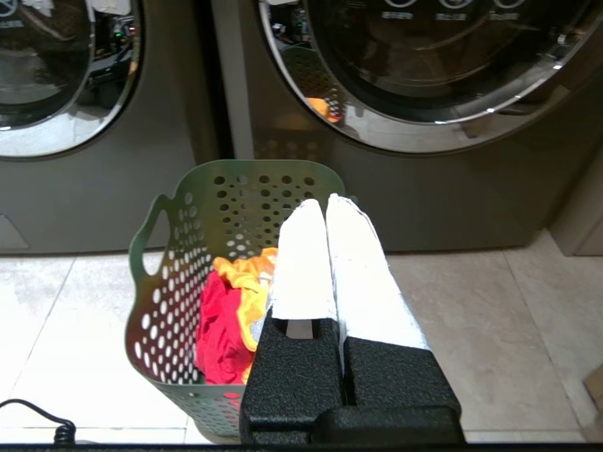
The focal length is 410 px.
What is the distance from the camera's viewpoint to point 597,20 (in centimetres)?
56.7

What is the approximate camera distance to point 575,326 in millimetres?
816

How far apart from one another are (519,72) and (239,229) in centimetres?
53.3

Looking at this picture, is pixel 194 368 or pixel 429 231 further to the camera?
pixel 429 231

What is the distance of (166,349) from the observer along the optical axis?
589 mm

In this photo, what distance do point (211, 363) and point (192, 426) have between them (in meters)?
0.131

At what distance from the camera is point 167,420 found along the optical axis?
2.275 ft

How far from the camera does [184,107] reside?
2.289 ft

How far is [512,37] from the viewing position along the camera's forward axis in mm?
593

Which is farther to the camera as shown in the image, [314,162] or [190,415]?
[314,162]

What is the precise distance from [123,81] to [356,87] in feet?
1.211

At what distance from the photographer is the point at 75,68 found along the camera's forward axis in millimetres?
629

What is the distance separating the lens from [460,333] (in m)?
0.810

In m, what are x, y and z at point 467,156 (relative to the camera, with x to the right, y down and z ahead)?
(0.296, -0.125, 0.734)

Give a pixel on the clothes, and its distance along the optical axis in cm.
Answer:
(232, 314), 64.2 cm

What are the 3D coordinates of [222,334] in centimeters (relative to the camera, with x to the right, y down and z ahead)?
(-12.4, 17.3, 65.0)

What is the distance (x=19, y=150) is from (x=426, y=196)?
75.1 centimetres
